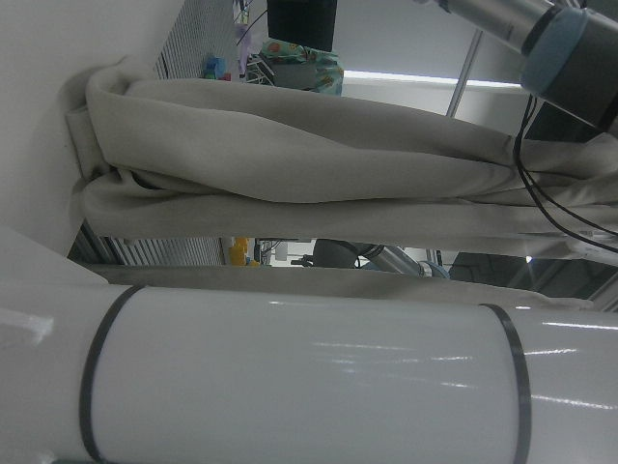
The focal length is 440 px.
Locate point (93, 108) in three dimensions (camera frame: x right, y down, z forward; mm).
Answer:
(-275, -153, 563)

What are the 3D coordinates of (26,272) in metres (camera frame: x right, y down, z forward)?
(-0.223, 0.033, 0.348)

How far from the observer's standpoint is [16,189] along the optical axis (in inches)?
19.15

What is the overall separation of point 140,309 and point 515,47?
741 millimetres

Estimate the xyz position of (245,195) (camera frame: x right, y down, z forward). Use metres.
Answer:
(-0.094, -0.049, 0.639)

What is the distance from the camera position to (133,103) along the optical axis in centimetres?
54.5

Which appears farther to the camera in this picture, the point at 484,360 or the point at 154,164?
the point at 154,164

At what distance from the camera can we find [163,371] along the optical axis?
0.269m

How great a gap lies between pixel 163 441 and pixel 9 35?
1.437 feet

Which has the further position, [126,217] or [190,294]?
[126,217]

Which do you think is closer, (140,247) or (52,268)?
(52,268)

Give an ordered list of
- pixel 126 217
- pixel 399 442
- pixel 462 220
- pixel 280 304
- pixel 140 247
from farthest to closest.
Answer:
pixel 140 247
pixel 462 220
pixel 126 217
pixel 280 304
pixel 399 442

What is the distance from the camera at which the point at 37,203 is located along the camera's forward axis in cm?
52.4

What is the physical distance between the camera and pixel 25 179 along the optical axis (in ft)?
1.643

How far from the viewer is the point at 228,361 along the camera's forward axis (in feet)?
0.897

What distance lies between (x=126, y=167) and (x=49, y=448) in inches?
16.24

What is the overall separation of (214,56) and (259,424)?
1.314 m

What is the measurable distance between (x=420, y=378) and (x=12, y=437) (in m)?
0.253

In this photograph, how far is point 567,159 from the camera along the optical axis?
68.4cm

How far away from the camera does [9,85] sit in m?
0.461

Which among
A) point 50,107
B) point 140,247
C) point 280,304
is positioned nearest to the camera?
point 280,304

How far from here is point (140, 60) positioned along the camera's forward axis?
0.755 metres

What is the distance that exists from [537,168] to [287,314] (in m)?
0.552
